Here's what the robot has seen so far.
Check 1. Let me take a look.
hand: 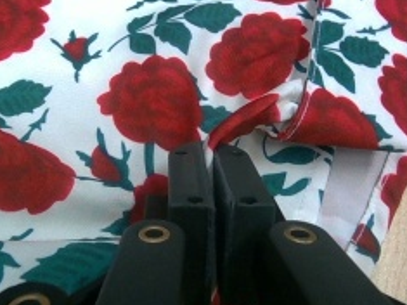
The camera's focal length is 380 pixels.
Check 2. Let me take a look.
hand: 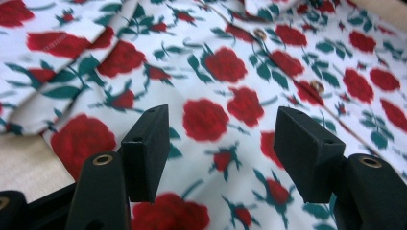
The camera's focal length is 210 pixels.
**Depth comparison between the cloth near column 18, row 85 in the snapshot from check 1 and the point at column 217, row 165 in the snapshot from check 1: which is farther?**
the cloth near column 18, row 85 in the snapshot from check 1

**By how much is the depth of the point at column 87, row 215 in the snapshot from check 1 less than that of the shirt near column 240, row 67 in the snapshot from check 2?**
2.8 inches

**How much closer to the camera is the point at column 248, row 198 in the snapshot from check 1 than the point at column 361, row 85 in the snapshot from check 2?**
4.5 inches

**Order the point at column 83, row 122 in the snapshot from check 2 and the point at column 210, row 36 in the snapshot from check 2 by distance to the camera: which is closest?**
the point at column 83, row 122 in the snapshot from check 2

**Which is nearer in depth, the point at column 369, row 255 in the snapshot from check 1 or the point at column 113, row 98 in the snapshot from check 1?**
the point at column 369, row 255 in the snapshot from check 1

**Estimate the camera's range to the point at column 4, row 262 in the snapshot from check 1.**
3.5 inches

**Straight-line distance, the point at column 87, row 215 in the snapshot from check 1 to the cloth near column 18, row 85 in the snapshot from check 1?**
2.0 inches

